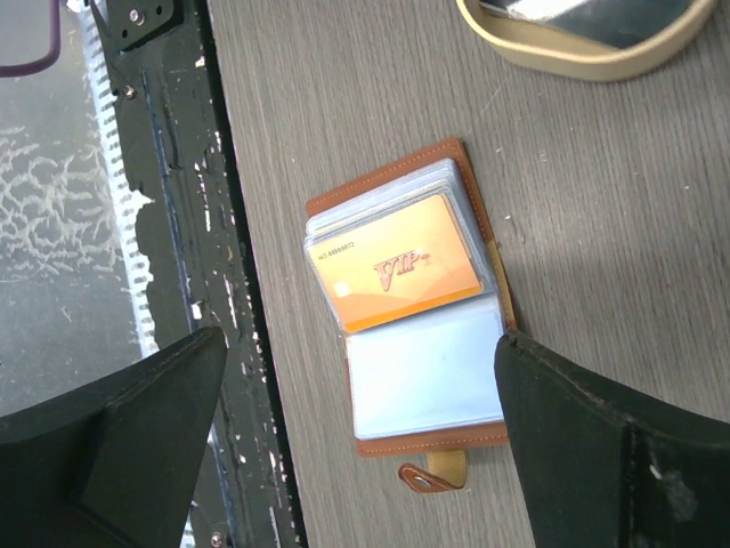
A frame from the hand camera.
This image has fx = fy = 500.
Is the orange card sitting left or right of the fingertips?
It's right for the orange card.
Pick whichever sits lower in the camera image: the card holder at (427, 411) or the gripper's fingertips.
The card holder at (427, 411) is lower in the camera image.
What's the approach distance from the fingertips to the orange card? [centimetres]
9.0 cm ahead.
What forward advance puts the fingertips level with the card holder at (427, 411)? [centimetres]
Roughly 2.9 cm ahead of the tips.
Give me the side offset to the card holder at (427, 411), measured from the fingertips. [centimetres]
That's 3.4 cm right.
